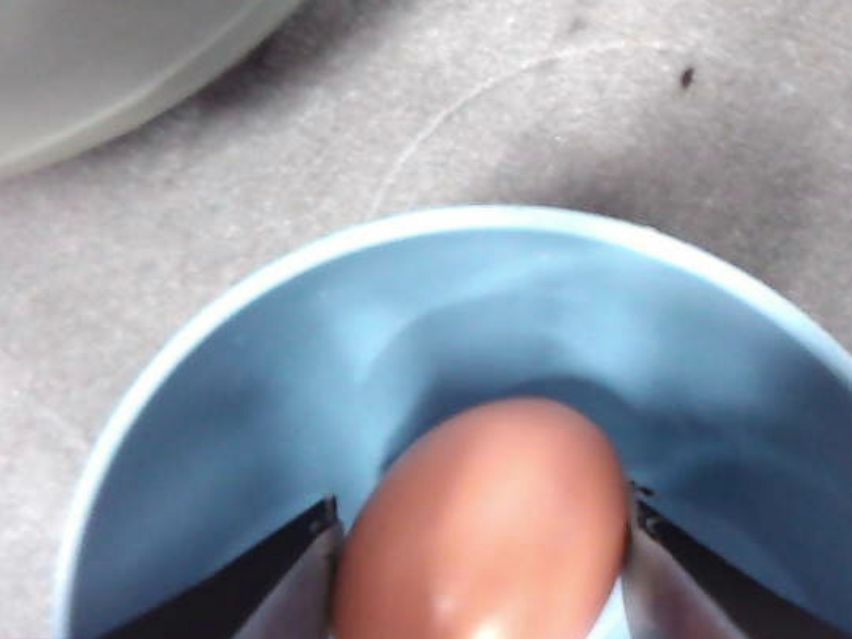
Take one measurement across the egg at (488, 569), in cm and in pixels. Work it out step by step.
Real span ≈ 4.1 cm
Opposite edges: (374, 493), (585, 634)
Span in the image = √((585 − 374)² + (634 − 493)²) = 254 px
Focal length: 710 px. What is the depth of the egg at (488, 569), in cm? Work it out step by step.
Depth = focal length × real span ÷ span in the image = 710 × 4.1 ÷ 254 = 11.5 cm
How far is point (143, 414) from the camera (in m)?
0.10
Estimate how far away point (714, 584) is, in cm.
9.8
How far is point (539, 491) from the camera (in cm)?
11.1
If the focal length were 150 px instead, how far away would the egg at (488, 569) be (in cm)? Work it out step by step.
Depth = focal length × real span ÷ span in the image = 150 × 4.1 ÷ 254 = 2.4 cm
